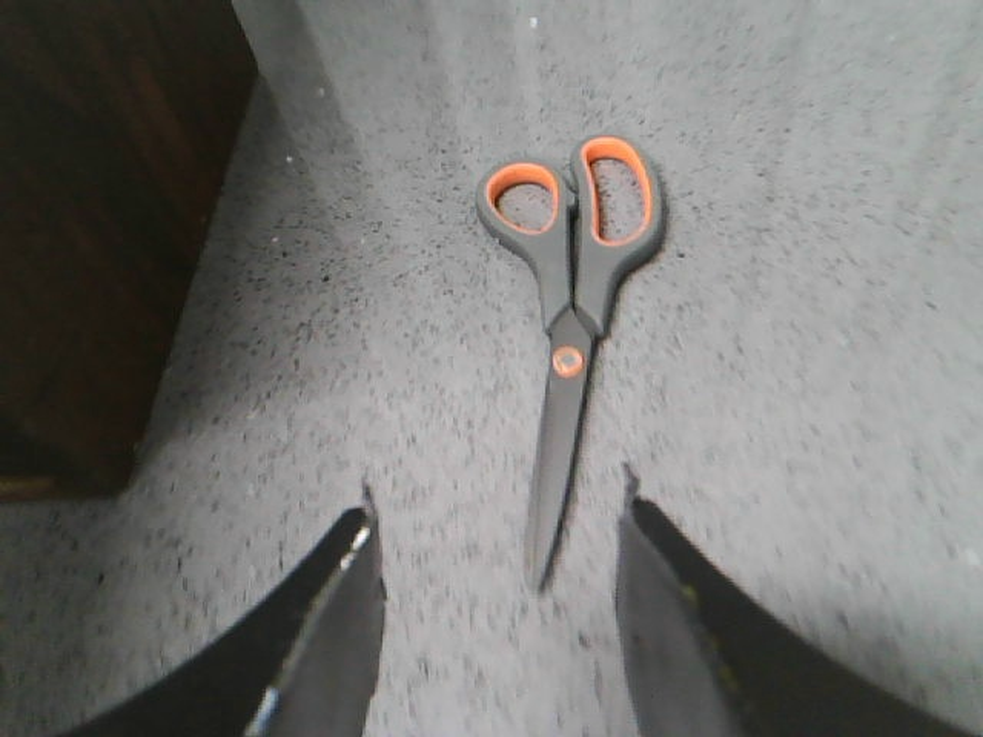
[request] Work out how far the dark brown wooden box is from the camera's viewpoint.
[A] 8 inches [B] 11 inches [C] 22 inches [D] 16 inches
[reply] B
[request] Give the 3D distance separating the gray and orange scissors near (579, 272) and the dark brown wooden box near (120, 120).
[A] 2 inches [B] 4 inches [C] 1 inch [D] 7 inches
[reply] D
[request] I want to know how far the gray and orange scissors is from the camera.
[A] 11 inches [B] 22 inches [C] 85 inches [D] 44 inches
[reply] A
